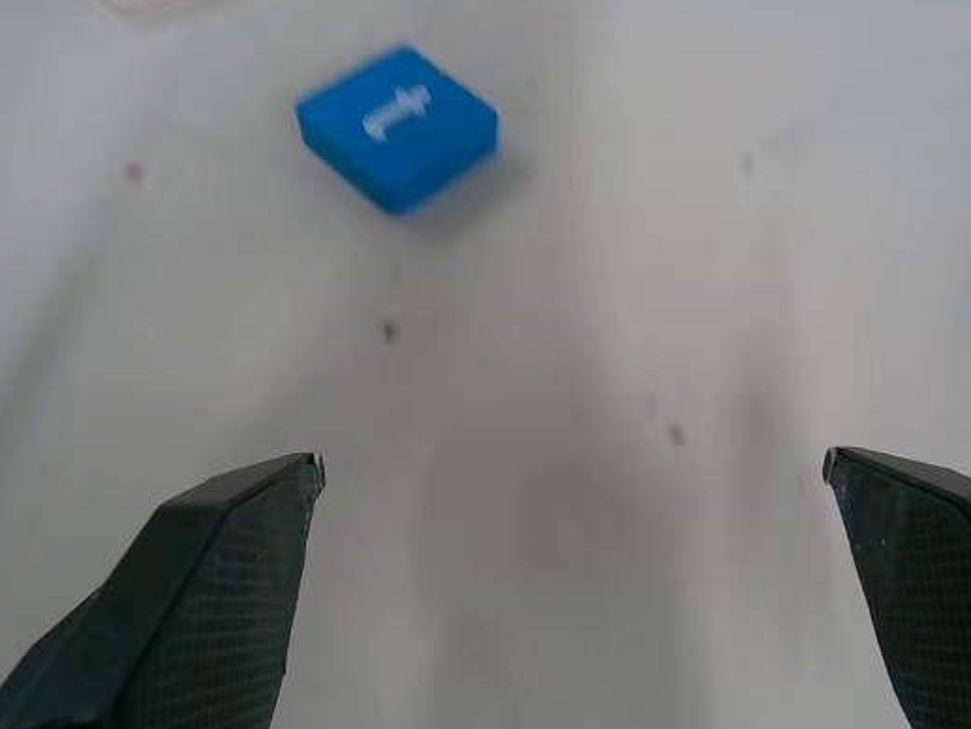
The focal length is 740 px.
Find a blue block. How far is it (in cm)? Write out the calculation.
Position in the image: (397, 124)
Opposite edges: (336, 168), (457, 85)
Span in the image = √((457 - 336)² + (168 - 85)²) = 147 px
Physical span ≈ 3.5 cm
Distance from the camera = focal length · physical span / span in the image = 740 · 3.5 / 147 = 17.6 cm
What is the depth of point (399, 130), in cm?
16.9
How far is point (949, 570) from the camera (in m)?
0.07
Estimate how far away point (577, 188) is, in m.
0.18
